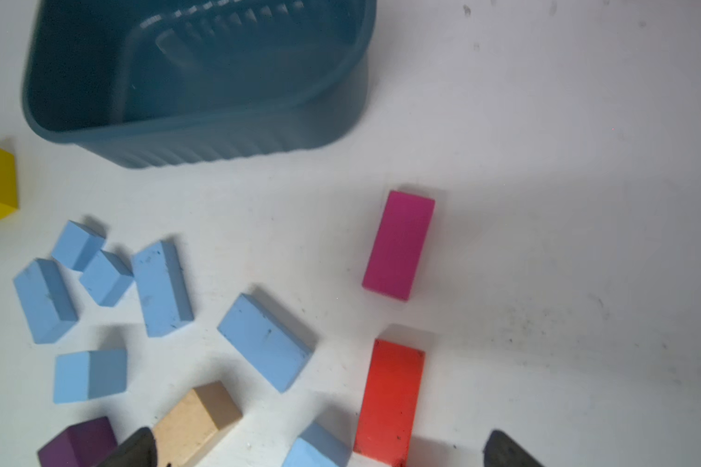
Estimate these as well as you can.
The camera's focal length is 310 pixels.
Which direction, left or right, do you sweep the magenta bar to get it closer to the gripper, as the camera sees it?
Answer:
left
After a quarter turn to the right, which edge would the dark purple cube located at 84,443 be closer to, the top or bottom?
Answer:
top
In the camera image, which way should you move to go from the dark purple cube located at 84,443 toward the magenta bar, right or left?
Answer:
right
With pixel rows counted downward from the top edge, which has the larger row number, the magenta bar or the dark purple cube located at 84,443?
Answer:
the dark purple cube
